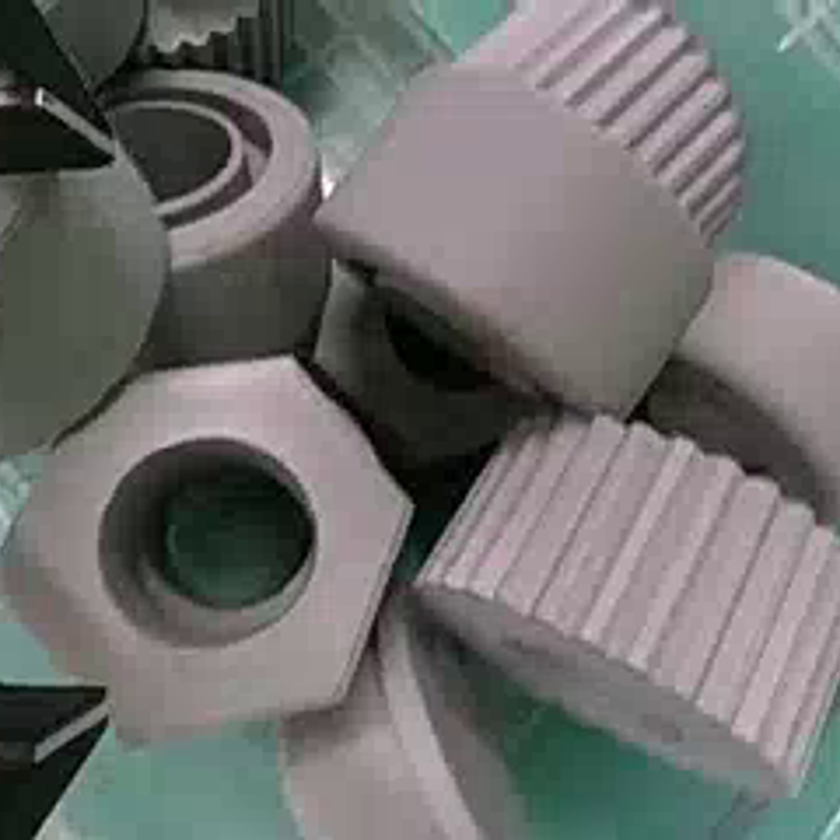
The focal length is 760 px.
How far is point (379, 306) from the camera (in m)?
0.25
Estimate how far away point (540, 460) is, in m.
0.18
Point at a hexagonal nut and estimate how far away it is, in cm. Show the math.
Location: (204, 663)
Edges: (96, 418), (341, 697)
Span in the image = √((341 − 96)² + (697 − 418)²) = 371 px
True span ≈ 9.5 cm
Depth = focal length × true span ÷ span in the image = 760 × 9.5 ÷ 371 = 19.5 cm
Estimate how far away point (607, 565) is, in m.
0.16
